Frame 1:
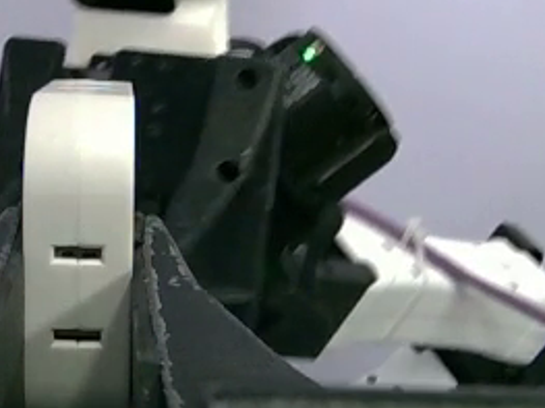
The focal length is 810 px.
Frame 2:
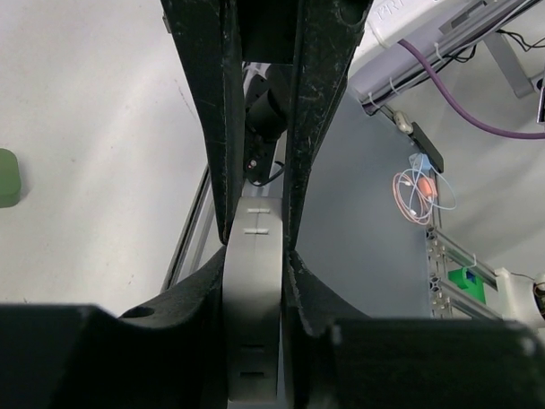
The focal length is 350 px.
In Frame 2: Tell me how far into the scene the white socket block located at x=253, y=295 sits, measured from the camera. From the look of it, the white socket block located at x=253, y=295 is 10.2 cm from the camera.
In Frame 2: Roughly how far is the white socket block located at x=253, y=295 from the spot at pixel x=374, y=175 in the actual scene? Taking depth into account, the white socket block located at x=253, y=295 and the spot at pixel x=374, y=175 are 66.7 cm apart.
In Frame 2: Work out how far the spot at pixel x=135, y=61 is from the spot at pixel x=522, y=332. Measured in 3D, the distance from the spot at pixel x=135, y=61 to the spot at pixel x=522, y=332 is 51.7 cm.
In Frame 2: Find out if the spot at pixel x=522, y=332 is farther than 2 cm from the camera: yes
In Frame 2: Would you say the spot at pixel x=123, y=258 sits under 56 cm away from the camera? yes
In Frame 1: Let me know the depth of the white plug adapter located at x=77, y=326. From where the picture was taken, the white plug adapter located at x=77, y=326 is about 11.8 cm away.
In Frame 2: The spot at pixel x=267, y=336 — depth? Relative to the camera, the spot at pixel x=267, y=336 sits at a depth of 10.5 cm.
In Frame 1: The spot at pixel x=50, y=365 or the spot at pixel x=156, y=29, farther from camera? Of the spot at pixel x=50, y=365 and the spot at pixel x=156, y=29, the more distant from the viewpoint is the spot at pixel x=156, y=29.
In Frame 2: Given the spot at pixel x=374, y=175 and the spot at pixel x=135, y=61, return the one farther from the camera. When the spot at pixel x=374, y=175 and the spot at pixel x=135, y=61 are compared by camera distance, the farther is the spot at pixel x=374, y=175.
